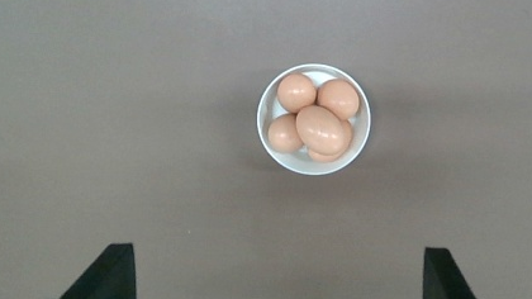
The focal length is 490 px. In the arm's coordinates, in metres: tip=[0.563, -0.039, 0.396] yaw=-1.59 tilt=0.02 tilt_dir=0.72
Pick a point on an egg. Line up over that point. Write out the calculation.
Egg: pixel (297, 89)
Where the gripper would land: (306, 101)
Error right in the image ≈ -0.010 m
Error up in the image ≈ 0.014 m
Image right, in the arm's axes = (cos(yaw), sin(yaw)) = (cos(-1.59), sin(-1.59)) = (-0.019, -1.000)
Image up, in the arm's axes = (-sin(yaw), cos(yaw)) = (1.000, -0.019)
Move = error right × image right + error up × image up = -0.010 × (-0.019, -1.000) + 0.014 × (1.000, -0.019) = (0.014, 0.010) m
Goal = tip + move = (0.563, -0.039) + (0.014, 0.010) = (0.577, -0.029) m
Distance to move = √(0.014² + 0.010²) = 0.017 m
Lined up before the move (within 0.02 m)? 0.017 < 0.02, so yes
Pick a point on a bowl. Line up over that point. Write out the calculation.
Bowl: pixel (269, 109)
Where the gripper would land: (306, 101)
Error right in the image ≈ -0.042 m
Error up in the image ≈ -0.012 m
Image right, in the arm's axes = (cos(yaw), sin(yaw)) = (cos(-1.59), sin(-1.59)) = (-0.019, -1.000)
Image up, in the arm's axes = (-sin(yaw), cos(yaw)) = (1.000, -0.019)
Move = error right × image right + error up × image up = -0.042 × (-0.019, -1.000) + (-0.012) × (1.000, -0.019) = (-0.011, 0.042) m
Goal = tip + move = (0.563, -0.039) + (-0.011, 0.042) = (0.552, 0.003) m
Distance to move = √((-0.011)² + 0.042²) = 0.043 m
Lined up before the move (within 0.02 m)? 0.043 ≥ 0.02, so no
